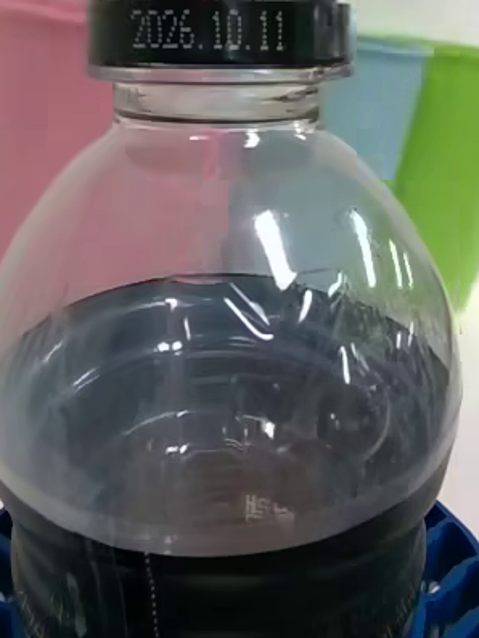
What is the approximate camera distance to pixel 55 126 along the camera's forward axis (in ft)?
0.934

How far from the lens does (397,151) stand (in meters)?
0.424

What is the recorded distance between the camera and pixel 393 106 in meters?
0.395

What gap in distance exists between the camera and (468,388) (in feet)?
1.614

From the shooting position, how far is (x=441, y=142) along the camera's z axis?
49.5 cm

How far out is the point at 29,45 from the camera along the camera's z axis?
268 mm

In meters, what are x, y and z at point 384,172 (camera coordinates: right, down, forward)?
(0.099, -0.099, 0.426)

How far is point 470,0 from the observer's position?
61.6cm

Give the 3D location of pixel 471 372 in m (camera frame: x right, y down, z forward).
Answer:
(0.186, 0.042, 0.513)

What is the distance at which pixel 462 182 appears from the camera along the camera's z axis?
51.2 cm

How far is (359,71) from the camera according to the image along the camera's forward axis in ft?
1.221
